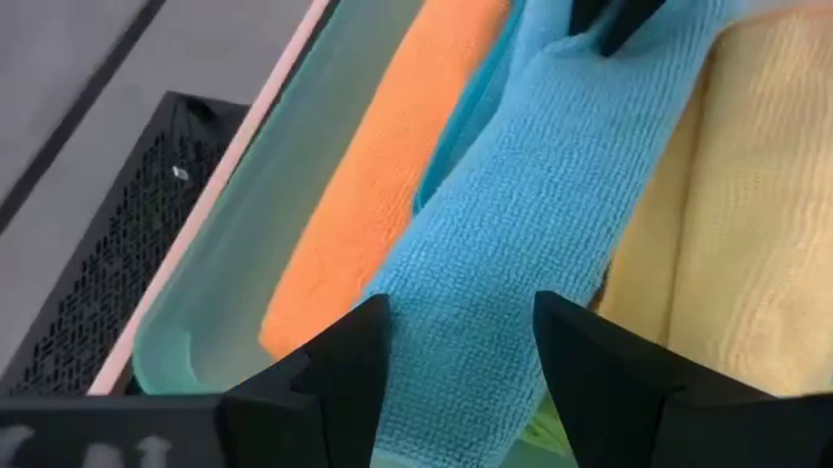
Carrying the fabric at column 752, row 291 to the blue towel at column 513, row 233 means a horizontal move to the left in the frame.
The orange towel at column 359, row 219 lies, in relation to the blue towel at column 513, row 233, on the left side of it in the image.
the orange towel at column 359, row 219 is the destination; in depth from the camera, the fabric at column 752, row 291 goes farther
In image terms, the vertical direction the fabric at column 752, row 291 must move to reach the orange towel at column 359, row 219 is up.
